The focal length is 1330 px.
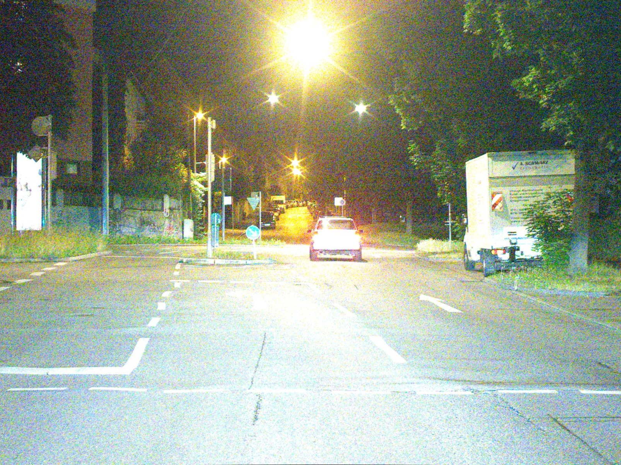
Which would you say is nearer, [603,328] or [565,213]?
[603,328]

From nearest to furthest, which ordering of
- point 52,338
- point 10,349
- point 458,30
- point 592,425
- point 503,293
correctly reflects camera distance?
point 592,425 < point 10,349 < point 52,338 < point 503,293 < point 458,30

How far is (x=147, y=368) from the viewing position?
13165 millimetres

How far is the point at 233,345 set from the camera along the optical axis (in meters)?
15.5

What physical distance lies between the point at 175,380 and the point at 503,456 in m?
4.53

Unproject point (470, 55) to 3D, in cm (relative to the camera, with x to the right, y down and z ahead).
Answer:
(554, -609, 4600)

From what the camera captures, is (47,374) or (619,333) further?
(619,333)

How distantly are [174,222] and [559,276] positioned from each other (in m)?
46.2

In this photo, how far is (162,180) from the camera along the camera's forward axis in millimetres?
72744

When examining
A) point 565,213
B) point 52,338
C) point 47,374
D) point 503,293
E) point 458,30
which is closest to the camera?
point 47,374

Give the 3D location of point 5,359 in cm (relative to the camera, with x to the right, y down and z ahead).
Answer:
(-317, 132, 1384)

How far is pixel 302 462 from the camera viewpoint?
326 inches

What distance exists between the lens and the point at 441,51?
43.5 m

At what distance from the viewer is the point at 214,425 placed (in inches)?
382

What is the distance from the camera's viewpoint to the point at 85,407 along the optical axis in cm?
1053

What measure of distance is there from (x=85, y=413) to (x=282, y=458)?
2362mm

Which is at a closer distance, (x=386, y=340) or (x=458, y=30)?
(x=386, y=340)

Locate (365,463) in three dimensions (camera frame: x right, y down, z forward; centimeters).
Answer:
(34, 143, 826)

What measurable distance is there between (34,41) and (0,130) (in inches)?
157

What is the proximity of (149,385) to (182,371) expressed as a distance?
41.7 inches

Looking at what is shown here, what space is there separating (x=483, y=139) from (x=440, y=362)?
95.1 feet

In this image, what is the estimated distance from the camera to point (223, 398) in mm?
11130

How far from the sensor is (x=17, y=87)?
4877 cm
